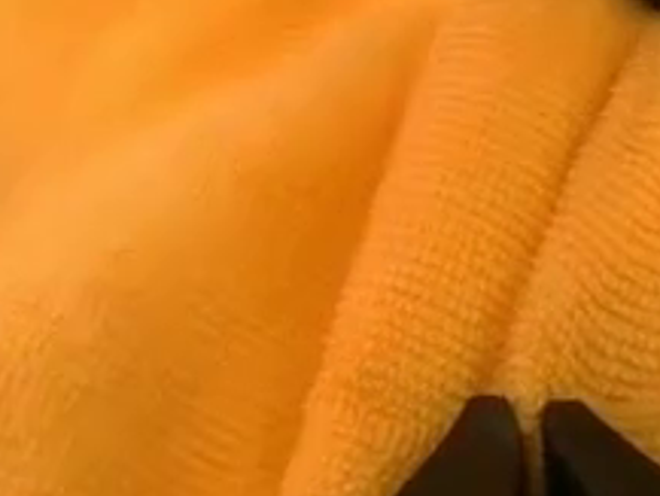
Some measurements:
Tell me the distance from the viewpoint to the spot at pixel (223, 226).
13.0 centimeters
Please tell me the depth of the spot at pixel (354, 95) as seen from the camera.
14.0 centimeters
Would the spot at pixel (603, 241) be farther from the viewpoint than the spot at pixel (95, 77)?
no
How much farther off is the spot at pixel (71, 251) than the spot at pixel (488, 427)?
3.3 centimeters
Check whether the distance from the camera to the spot at pixel (393, 56) exceeds 8 centimeters.
yes
